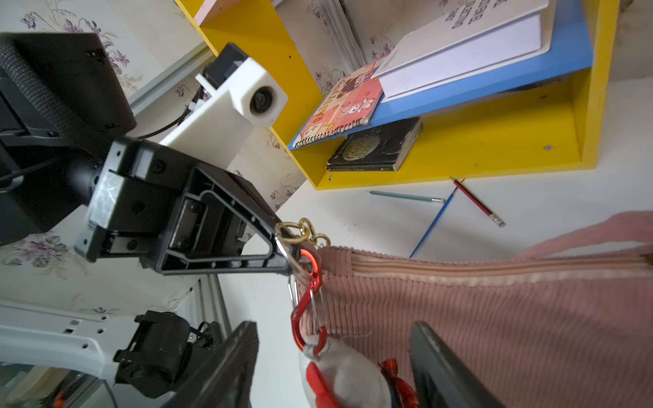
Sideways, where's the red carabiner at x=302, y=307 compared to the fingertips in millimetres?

15 millimeters left.

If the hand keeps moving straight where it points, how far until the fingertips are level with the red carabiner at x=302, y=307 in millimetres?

24 millimeters.

